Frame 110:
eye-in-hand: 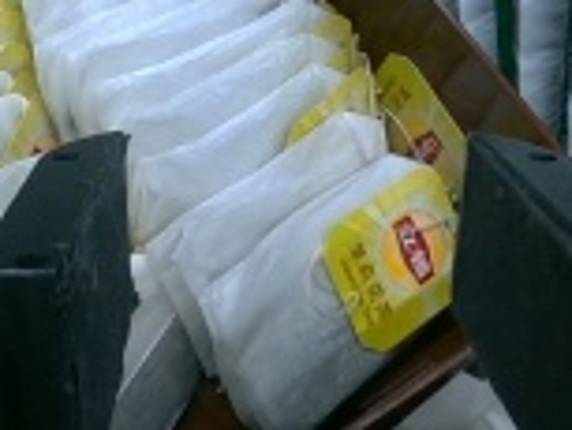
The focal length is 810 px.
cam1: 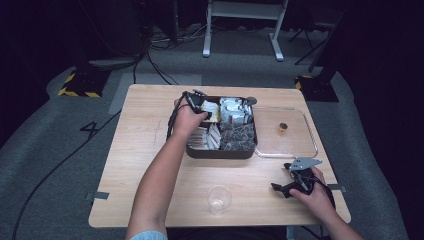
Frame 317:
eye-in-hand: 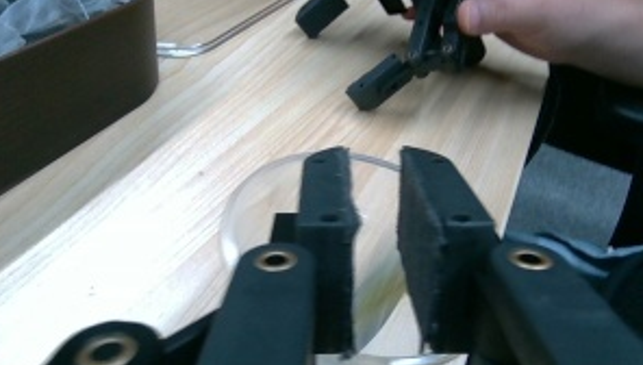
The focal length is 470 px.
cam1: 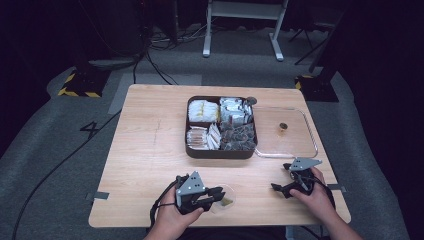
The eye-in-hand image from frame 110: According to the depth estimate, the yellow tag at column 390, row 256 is 15.8 cm from the camera.
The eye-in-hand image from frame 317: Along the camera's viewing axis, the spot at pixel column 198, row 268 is 21.1 cm out.
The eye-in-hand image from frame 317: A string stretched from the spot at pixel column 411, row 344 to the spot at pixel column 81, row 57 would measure 20.1 cm.
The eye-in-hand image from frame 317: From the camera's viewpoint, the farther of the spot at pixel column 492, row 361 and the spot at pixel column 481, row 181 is the spot at pixel column 481, row 181.
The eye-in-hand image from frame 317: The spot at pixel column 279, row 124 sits 29.2 cm from the camera.
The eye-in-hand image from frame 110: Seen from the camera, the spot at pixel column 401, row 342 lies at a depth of 16.1 cm.
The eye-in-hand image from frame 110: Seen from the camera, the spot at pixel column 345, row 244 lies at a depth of 15.4 cm.
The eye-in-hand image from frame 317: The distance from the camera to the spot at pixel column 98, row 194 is 23.1 cm.
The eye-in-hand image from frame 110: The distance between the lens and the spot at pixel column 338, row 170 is 16.0 cm.
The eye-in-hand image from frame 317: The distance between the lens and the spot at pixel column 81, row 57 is 22.6 cm.
